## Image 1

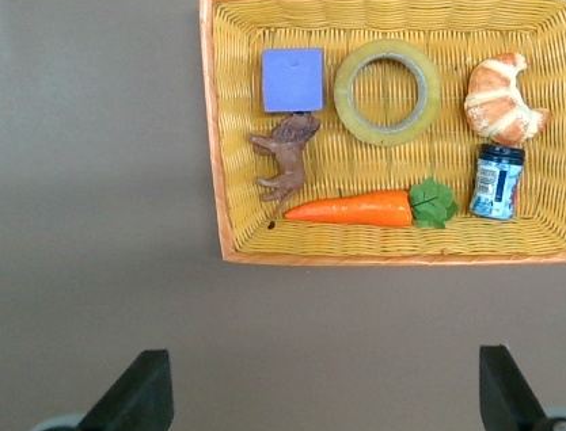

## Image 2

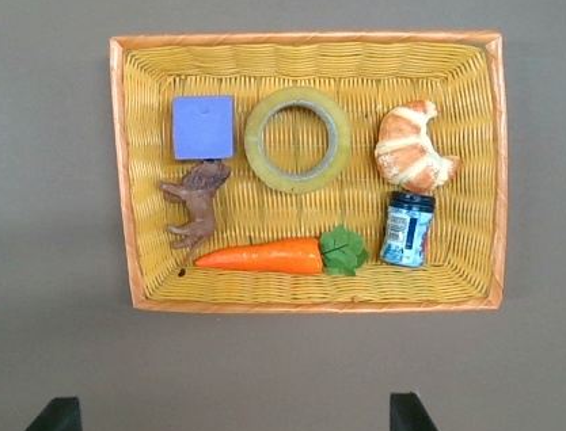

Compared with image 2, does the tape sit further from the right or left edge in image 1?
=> left
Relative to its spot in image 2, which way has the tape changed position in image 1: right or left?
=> right
